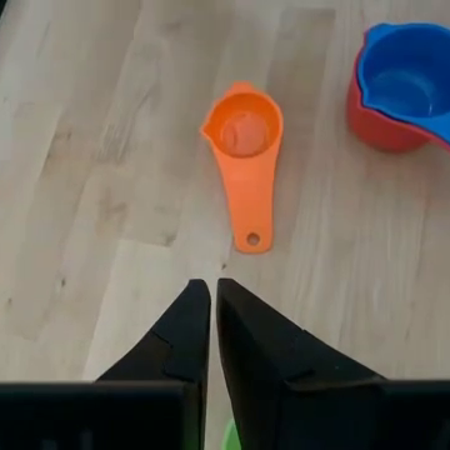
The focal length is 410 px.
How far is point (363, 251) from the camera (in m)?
0.316
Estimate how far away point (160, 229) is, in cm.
35.1
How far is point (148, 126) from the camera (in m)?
0.380
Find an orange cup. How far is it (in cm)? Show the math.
Pixel: (241, 129)
Endpoints: (232, 230), (246, 83)
Size in pixels = sqrt((246 - 232)**2 + (230 - 83)**2) = 148 px
Physical size ~ 12.2 cm
Depth = focal length * physical size / size in pixels = 410 * 12.2 / 148 = 33.8 cm
